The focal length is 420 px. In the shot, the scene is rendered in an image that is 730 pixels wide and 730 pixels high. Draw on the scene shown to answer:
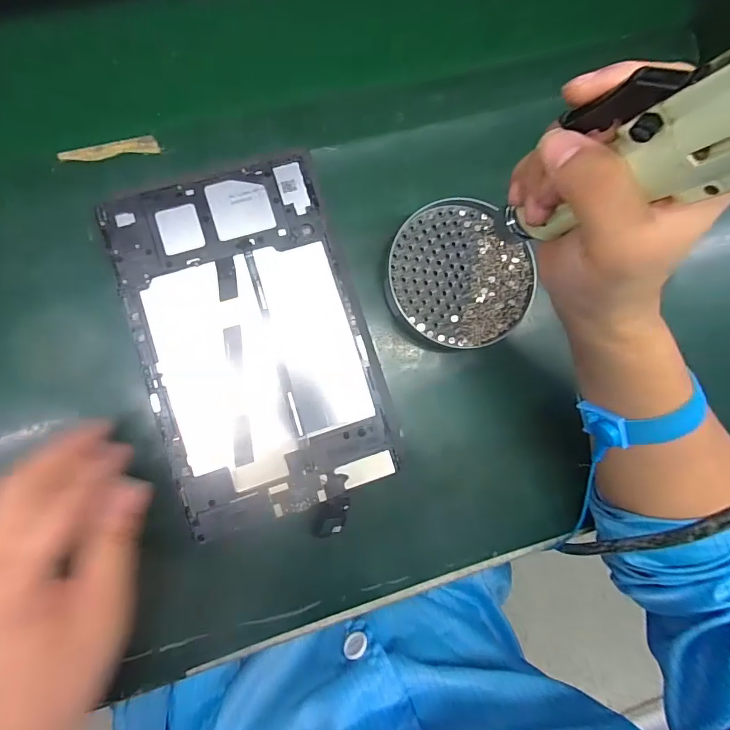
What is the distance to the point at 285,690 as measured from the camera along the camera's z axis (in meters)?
0.323

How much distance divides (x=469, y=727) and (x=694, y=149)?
36.3cm

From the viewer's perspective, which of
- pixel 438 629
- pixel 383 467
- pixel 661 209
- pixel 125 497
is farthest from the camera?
pixel 438 629

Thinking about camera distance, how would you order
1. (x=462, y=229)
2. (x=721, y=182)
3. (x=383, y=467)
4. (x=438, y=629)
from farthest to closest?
(x=438, y=629), (x=462, y=229), (x=383, y=467), (x=721, y=182)

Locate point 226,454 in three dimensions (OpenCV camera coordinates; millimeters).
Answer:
(-96, 60, 283)

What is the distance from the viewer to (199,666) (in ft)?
0.974

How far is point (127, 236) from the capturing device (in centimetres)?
26.9

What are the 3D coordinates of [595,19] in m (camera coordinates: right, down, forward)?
(0.212, -0.327, 0.408)

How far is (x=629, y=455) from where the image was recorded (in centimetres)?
33.1

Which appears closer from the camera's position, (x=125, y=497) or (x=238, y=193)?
(x=125, y=497)

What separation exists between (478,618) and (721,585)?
0.217m

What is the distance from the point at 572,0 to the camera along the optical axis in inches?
15.48

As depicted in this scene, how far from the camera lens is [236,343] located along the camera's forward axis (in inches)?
11.20

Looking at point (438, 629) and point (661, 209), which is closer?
point (661, 209)

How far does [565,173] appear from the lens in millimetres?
187

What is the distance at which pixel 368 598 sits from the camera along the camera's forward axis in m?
0.324

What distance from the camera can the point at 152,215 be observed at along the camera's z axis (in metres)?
0.272

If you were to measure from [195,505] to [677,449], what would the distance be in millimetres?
318

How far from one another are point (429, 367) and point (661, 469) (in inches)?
6.54

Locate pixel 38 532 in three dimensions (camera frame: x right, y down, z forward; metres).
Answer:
(-0.165, 0.084, 0.199)

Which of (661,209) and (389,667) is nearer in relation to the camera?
(661,209)

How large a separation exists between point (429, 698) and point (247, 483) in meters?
0.202

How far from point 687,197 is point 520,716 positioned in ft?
1.086
